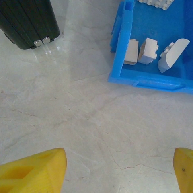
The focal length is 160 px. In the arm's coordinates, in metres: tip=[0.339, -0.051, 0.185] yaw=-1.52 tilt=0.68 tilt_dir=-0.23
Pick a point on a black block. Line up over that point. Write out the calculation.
Black block: at (28, 19)
Going straight down, the gripper lands at: (96, 138)
Offset right in the picture ≈ -0.087 m
Offset up in the picture ≈ 0.139 m
Picture right, in the arm's axes = (cos(yaw), sin(yaw)) = (cos(-1.52), sin(-1.52)) = (0.051, -0.999)
Picture up, in the arm's axes = (-sin(yaw), cos(yaw)) = (0.999, 0.051)
Move = offset right × picture right + offset up × picture up = -0.087 × (0.051, -0.999) + 0.139 × (0.999, 0.051) = (0.134, 0.094) m
Goal = tip + move = (0.339, -0.051) + (0.134, 0.094) = (0.473, 0.043) m
Distance to move = √(0.134² + 0.094²) = 0.164 m
Lined up to begin with (within 0.02 m)? 0.164 ≥ 0.02, so no
